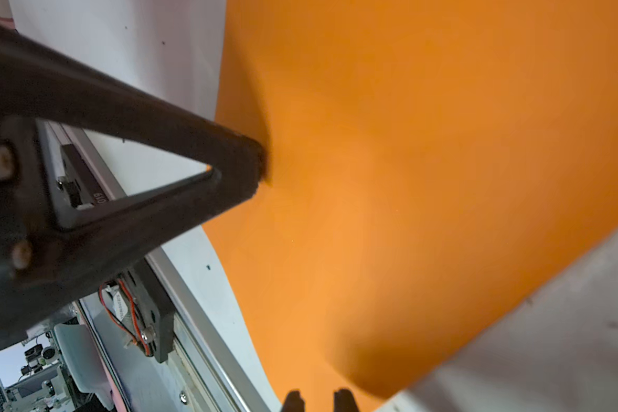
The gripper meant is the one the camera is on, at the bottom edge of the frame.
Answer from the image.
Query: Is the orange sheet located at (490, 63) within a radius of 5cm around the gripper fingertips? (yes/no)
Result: no
